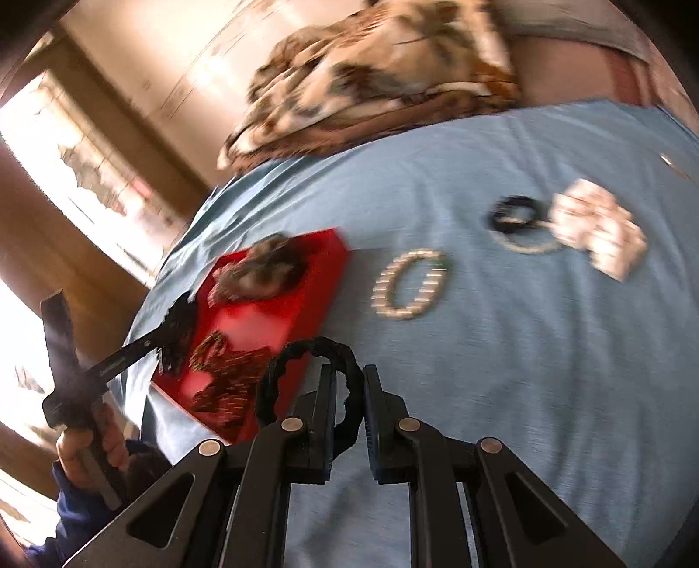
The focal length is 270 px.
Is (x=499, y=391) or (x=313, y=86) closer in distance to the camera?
(x=499, y=391)

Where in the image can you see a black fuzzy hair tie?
(306, 371)

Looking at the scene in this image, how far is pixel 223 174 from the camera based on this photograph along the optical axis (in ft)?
3.72

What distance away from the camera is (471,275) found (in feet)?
0.68

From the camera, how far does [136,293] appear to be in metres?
0.89

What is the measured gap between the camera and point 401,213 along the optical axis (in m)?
0.30

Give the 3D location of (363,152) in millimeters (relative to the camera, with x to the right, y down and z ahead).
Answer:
(36, -291, 465)

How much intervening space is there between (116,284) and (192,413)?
1001 mm

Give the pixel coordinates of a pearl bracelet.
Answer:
(411, 284)

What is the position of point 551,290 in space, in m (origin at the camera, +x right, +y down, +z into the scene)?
(0.157, -0.009, 0.160)

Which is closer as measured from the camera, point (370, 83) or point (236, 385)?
point (236, 385)

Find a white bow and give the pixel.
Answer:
(598, 227)

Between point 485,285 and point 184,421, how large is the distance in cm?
36.5

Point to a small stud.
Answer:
(669, 162)

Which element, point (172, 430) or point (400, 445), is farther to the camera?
point (172, 430)

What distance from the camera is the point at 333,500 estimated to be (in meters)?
0.15

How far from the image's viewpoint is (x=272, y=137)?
0.55 metres

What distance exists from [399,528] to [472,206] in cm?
29.2

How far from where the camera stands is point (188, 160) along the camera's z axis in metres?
1.05

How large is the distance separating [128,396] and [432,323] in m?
0.62

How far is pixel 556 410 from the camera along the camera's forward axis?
115 mm
